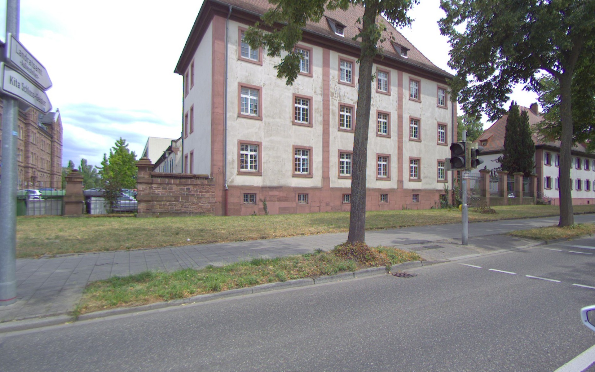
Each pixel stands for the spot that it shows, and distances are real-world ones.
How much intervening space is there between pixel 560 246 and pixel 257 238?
875 cm

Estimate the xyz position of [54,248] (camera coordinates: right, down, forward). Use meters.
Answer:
(-5.65, 1.33, 7.02)

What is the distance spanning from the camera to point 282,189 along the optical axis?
1970cm

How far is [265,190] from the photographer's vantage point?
19011 millimetres

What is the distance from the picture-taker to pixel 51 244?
784cm

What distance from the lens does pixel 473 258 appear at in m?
7.31

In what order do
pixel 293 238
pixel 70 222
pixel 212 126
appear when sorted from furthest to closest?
1. pixel 212 126
2. pixel 70 222
3. pixel 293 238

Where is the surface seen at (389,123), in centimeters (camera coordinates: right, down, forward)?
(732, -505, 2483)

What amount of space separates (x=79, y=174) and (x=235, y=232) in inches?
372

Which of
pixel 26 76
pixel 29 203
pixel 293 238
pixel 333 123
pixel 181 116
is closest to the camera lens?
pixel 26 76

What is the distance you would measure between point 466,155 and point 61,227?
12.9 m

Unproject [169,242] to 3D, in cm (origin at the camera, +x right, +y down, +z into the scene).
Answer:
(-346, 139, 809)

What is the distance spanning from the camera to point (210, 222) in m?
11.4

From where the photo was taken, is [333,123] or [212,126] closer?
[212,126]

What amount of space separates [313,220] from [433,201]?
18.5 metres

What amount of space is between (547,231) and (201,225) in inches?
491

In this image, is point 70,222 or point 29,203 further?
point 29,203

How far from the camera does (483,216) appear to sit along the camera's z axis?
16.0 metres

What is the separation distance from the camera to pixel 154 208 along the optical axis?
51.4 ft

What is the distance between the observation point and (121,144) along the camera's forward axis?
121 ft

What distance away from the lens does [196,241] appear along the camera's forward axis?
846 cm

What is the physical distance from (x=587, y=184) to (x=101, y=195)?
204ft
